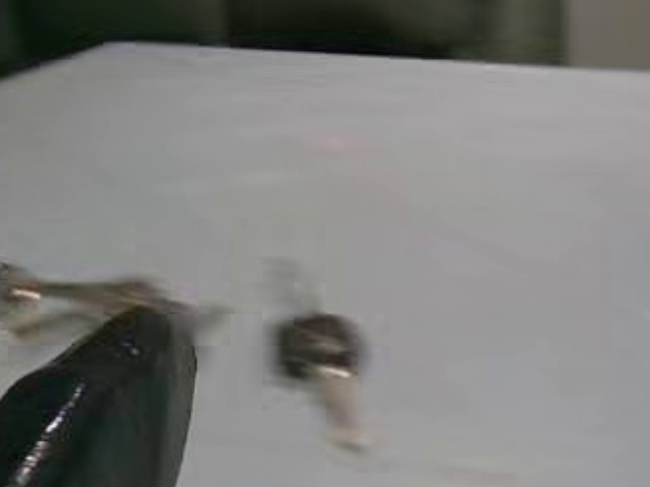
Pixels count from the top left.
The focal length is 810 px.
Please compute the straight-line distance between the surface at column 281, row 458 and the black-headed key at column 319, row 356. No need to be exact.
2 inches

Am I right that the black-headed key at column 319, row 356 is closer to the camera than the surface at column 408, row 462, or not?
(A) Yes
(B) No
B

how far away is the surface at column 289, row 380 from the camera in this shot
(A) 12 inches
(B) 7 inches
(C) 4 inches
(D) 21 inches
A

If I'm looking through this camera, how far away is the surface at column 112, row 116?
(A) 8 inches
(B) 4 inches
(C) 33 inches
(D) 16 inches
C

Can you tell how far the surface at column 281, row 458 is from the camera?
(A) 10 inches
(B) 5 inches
A

